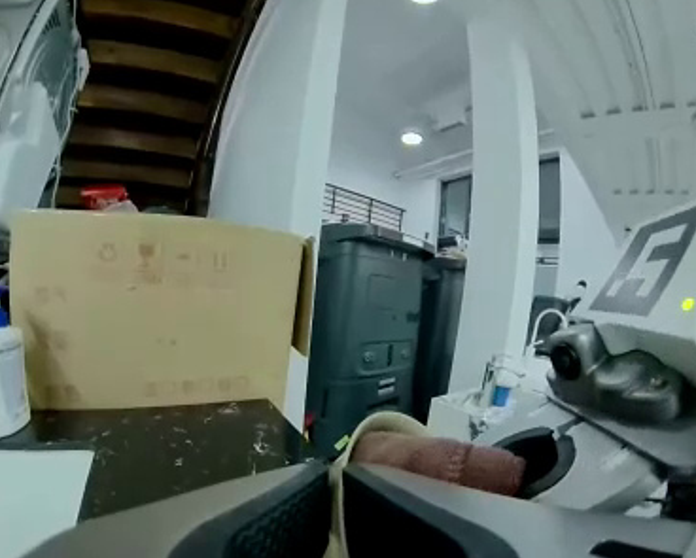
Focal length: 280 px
**Question:** How far off is the point at (218, 296) from whoever took this picture?
**Answer:** 48.4cm

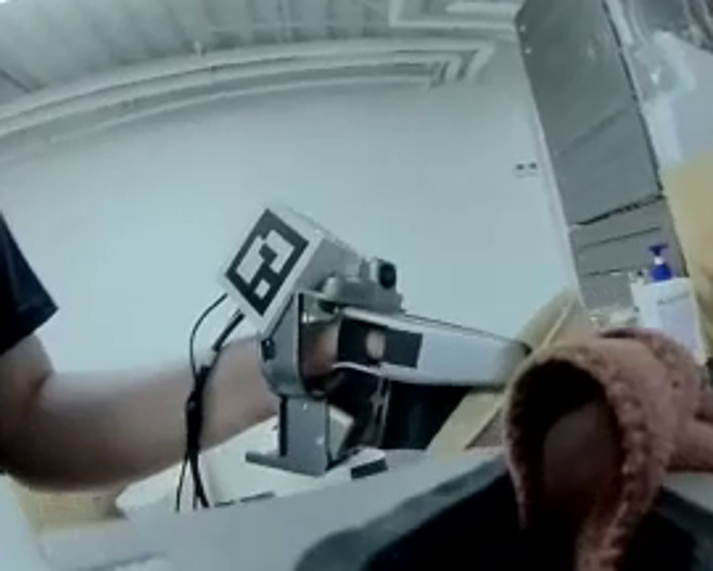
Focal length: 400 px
**Question:** How far off is the point at (508, 120) from whoever took this picture?
**Answer:** 275.7cm

